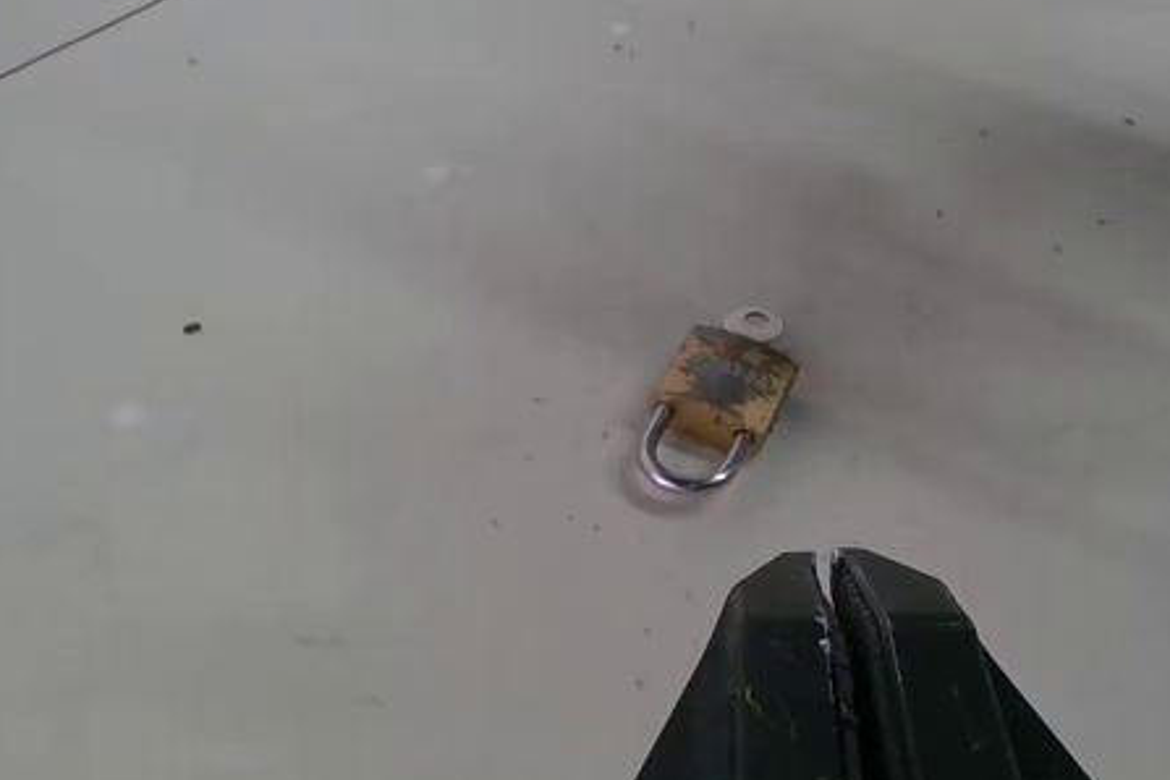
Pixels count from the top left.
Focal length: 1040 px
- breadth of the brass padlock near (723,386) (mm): 21
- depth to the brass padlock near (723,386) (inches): 8
